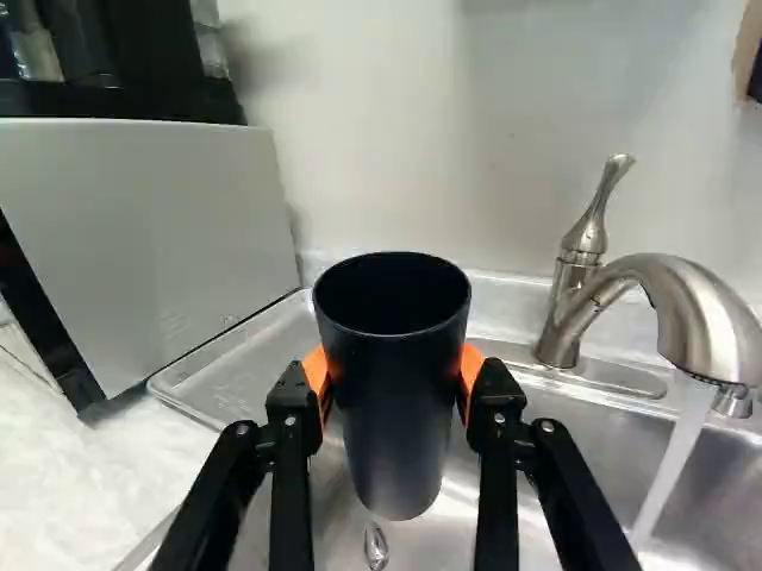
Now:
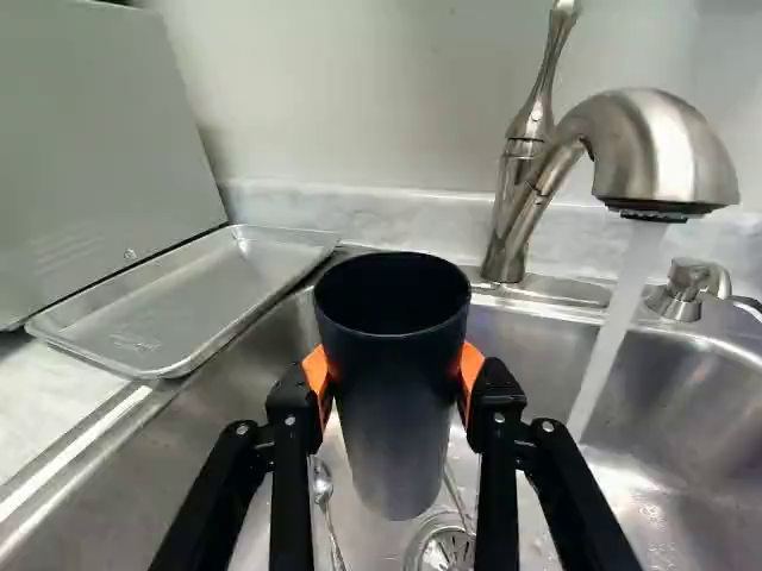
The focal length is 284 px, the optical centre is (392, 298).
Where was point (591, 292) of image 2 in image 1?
[645, 380]
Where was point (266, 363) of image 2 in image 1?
[340, 430]
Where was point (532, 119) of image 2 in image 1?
[587, 236]
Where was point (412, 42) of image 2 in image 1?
[475, 155]
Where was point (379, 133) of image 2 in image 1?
[439, 222]
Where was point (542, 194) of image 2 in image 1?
[599, 305]
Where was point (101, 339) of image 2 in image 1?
[204, 398]
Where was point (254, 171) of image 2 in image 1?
[325, 244]
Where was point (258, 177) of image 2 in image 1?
[328, 249]
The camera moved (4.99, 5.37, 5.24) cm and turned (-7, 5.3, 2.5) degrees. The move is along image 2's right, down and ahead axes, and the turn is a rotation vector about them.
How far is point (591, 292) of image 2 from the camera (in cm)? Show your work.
In image 1: (645, 380)
Lens distortion: small
With the camera's turn undone = (645, 380) rotated by (7, -5.3, -2.5) degrees = (598, 330)
Parallax in y = 330 - 292 = 38 px
Pixels from centre = 330 - 298 = 32 px
Depth = (focal length * move down - pixels from centre * move ahead) / parallax = (284 * 5.37 - 32 * 5.24) / 38 = (1525.08 - 167.68) / 38 = 1357.4 / 38 = 35.7 cm
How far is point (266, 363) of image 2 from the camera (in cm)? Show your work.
In image 1: (340, 430)
Lens distortion: small
With the camera's turn undone = (340, 430) rotated by (7, -5.3, -2.5) degrees = (320, 395)
Parallax in x = 320 - 266 = 54 px
Pixels from centre = 320 - 392 = -72 px
Depth = (focal length * move right - pixels from centre * move ahead) / parallax = (284 * 4.99 - (-72) * 5.24) / 54 = (1417.16 - (-377.28)) / 54 = 1794.44 / 54 = 33.2 cm
